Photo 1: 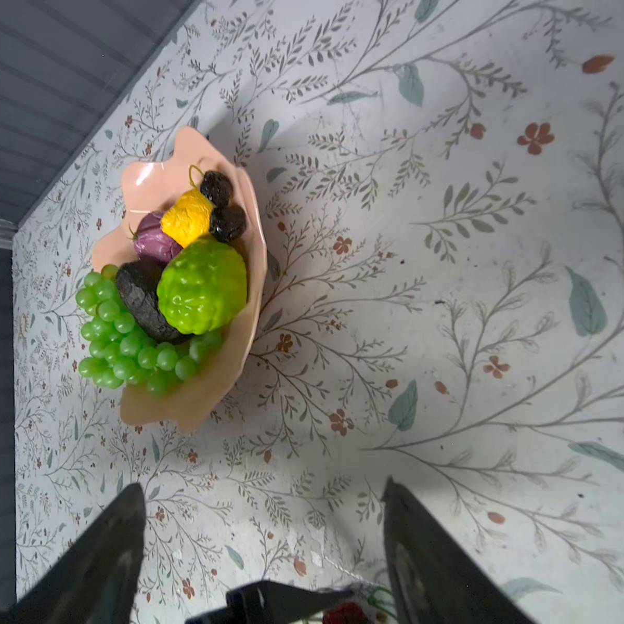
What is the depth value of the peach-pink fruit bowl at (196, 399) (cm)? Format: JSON {"estimate_cm": 30.2}
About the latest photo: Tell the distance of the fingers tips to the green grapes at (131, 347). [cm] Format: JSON {"estimate_cm": 25.2}
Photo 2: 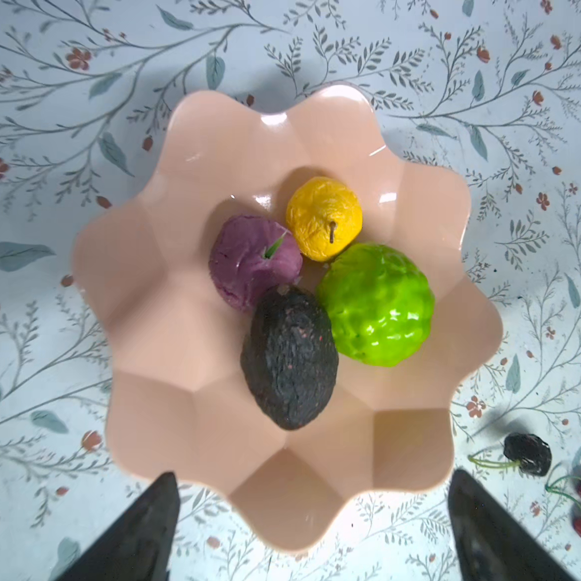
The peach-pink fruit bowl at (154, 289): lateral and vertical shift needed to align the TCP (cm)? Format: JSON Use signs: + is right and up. {"right_cm": -9.1, "up_cm": 0.2}
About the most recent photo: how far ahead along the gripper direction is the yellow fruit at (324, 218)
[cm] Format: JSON {"estimate_cm": 14.3}
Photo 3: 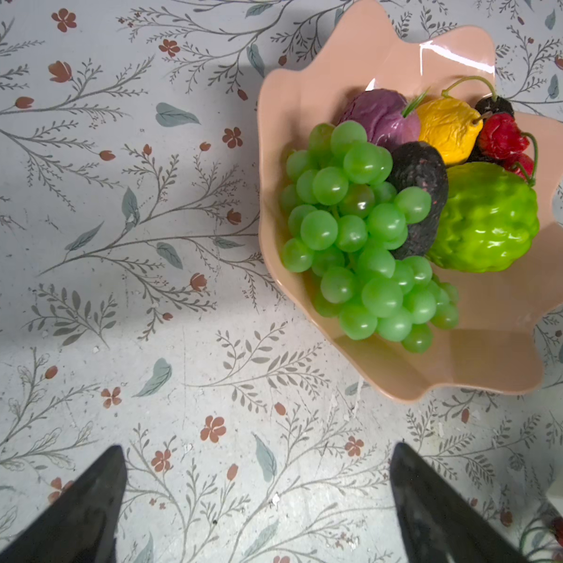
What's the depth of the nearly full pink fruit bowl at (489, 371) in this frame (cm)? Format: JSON {"estimate_cm": 20.2}
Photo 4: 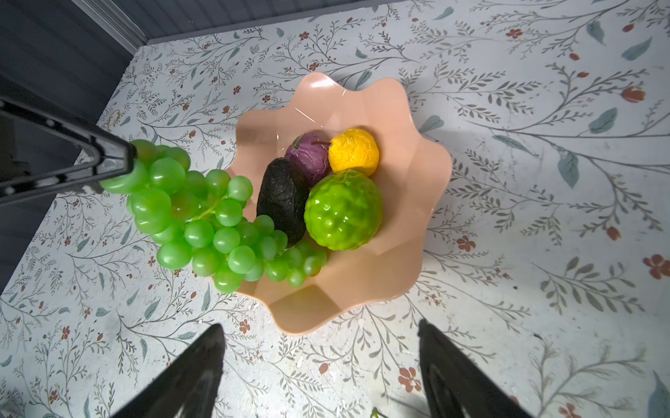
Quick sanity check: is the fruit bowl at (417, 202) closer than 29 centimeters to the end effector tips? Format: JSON {"estimate": true}
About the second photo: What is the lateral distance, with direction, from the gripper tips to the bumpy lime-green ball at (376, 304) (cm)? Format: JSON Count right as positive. {"right_cm": 3.9}
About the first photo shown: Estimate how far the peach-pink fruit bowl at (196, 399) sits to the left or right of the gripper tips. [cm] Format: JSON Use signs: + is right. {"right_cm": -5.7}
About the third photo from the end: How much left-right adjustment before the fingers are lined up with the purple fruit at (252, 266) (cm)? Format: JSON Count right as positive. {"right_cm": -3.1}
